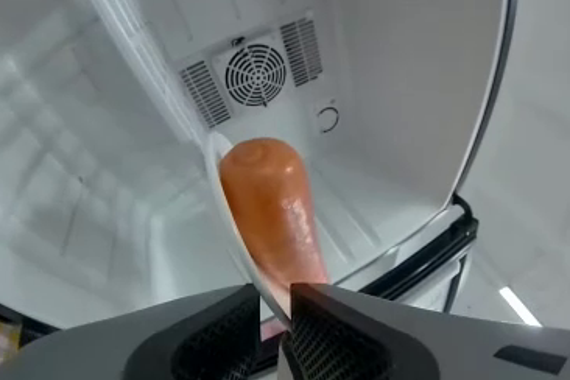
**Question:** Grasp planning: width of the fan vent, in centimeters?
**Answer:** 8.4cm.

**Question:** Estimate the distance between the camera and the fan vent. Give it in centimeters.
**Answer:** 28.3cm.

